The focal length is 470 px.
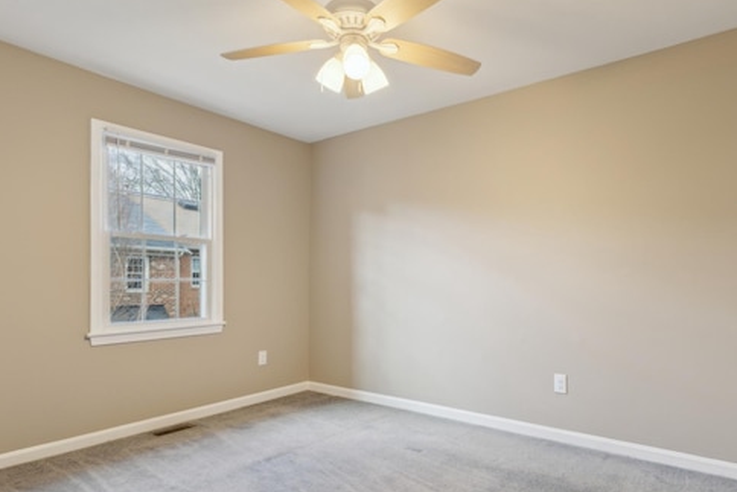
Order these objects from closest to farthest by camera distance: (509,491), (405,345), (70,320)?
(509,491)
(70,320)
(405,345)

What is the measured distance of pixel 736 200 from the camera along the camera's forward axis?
2401 mm

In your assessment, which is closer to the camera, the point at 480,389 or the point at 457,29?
the point at 457,29

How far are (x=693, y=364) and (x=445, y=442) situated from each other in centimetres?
156

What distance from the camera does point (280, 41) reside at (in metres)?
2.74

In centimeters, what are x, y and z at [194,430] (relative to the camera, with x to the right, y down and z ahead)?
(-121, 130, 338)

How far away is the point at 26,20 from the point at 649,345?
12.7 feet

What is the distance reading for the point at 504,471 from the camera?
8.35ft

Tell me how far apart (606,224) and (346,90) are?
179cm

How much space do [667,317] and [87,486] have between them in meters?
3.29

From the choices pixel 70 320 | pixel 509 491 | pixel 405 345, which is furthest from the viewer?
pixel 405 345

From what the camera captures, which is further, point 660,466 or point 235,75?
point 235,75

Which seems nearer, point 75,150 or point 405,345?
point 75,150

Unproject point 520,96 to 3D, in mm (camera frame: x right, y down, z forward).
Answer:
(1073, -1048, 3269)

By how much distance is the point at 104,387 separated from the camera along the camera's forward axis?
10.6 ft

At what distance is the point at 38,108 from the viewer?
9.89 feet

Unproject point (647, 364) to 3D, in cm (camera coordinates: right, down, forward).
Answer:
(166, 71, 264)

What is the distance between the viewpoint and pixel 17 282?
289 cm

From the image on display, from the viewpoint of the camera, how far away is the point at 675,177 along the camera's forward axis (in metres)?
2.60

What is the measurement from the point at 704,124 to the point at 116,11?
10.4 ft

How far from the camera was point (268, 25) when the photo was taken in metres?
2.57

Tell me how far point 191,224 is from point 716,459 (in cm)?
381

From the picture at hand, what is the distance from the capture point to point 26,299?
2.92 metres
